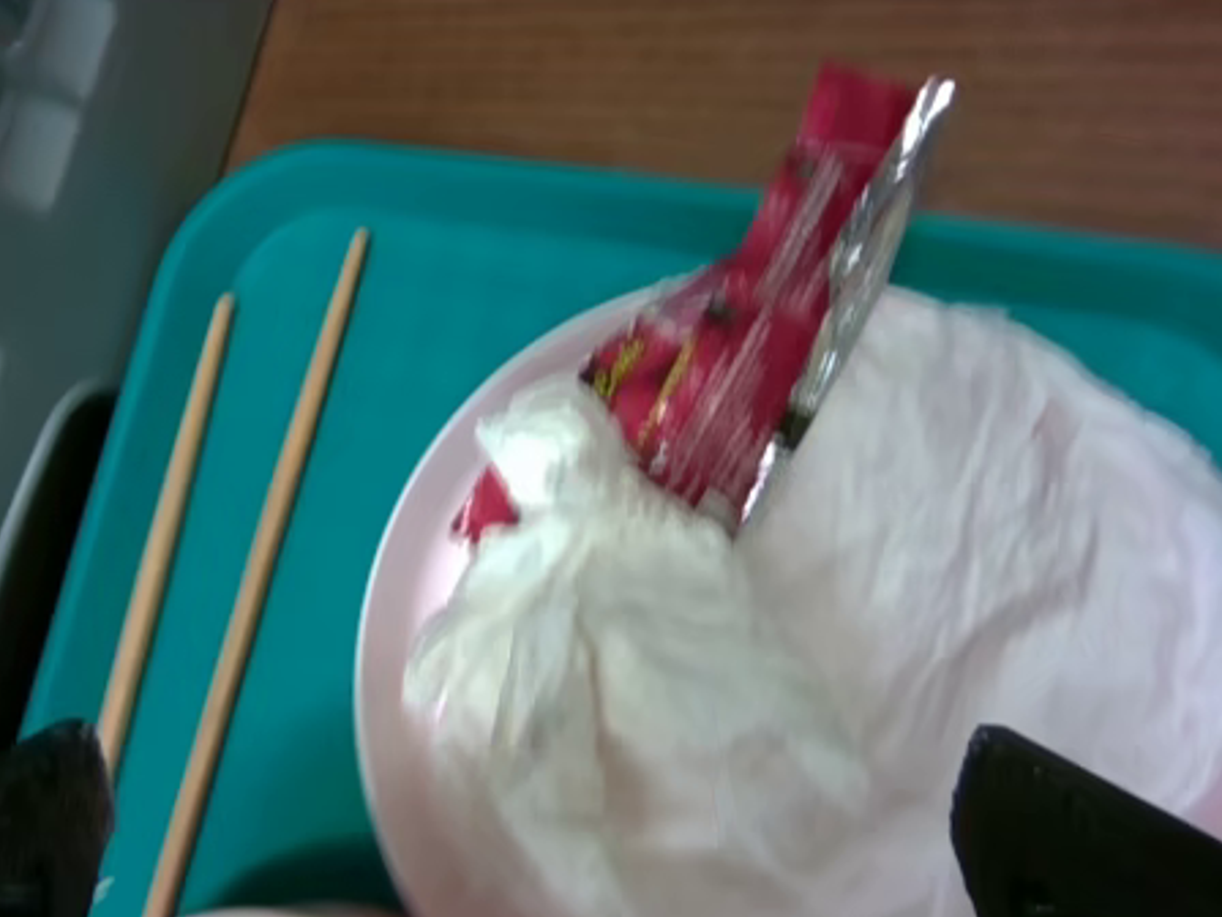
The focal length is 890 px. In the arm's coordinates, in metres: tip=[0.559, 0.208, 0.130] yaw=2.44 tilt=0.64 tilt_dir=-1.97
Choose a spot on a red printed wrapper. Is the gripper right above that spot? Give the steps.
Red printed wrapper: at (694, 372)
Going straight down, the gripper lands at: (632, 685)
Gap right in the picture: about 0.016 m
Gap up in the picture: about 0.067 m
Picture right, in the arm's axes = (cos(yaw), sin(yaw)) = (cos(2.44), sin(2.44)) = (-0.764, 0.645)
Picture up, in the arm's axes = (-sin(yaw), cos(yaw)) = (-0.645, -0.764)
Move = gap right * picture right + gap up * picture up = 0.016 * (-0.764, 0.645) + 0.067 * (-0.645, -0.764) = (-0.055, -0.041) m
Goal = tip + move = (0.559, 0.208) + (-0.055, -0.041) = (0.504, 0.167) m
Distance to move = sqrt((-0.055)^2 + (-0.041)^2) = 0.069 m
Lined up (within 0.02 m)? 0.069 >= 0.02, so no
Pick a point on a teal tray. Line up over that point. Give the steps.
Teal tray: at (514, 241)
Going straight down, the gripper lands at: (632, 685)
Gap right in the picture: about -0.033 m
Gap up in the picture: about 0.116 m
Picture right, in the arm's axes = (cos(yaw), sin(yaw)) = (cos(2.44), sin(2.44)) = (-0.764, 0.645)
Picture up, in the arm's axes = (-sin(yaw), cos(yaw)) = (-0.645, -0.764)
Move = gap right * picture right + gap up * picture up = -0.033 * (-0.764, 0.645) + 0.116 * (-0.645, -0.764) = (-0.050, -0.110) m
Goal = tip + move = (0.559, 0.208) + (-0.050, -0.110) = (0.509, 0.098) m
Distance to move = sqrt((-0.050)^2 + (-0.110)^2) = 0.121 m
Already lined up (within 0.02 m)? 0.121 >= 0.02, so no
